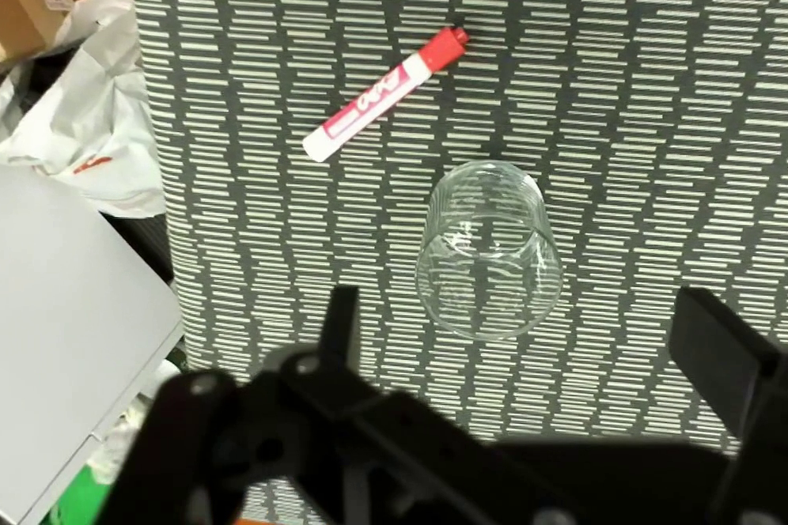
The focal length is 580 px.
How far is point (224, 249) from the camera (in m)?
0.420
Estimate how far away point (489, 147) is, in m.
0.374
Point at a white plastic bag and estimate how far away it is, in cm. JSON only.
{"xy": [82, 138], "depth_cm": 74.6}
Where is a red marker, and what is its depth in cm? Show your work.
Pixel: (441, 51)
Edges: (308, 155), (465, 31)
Size in pixels = √((465 - 308)² + (155 - 31)²) = 200 px
Physical size ≈ 12.0 cm
Depth = focal length × physical size / size in pixels = 580 × 12.0 / 200 = 34.8 cm
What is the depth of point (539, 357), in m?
0.448
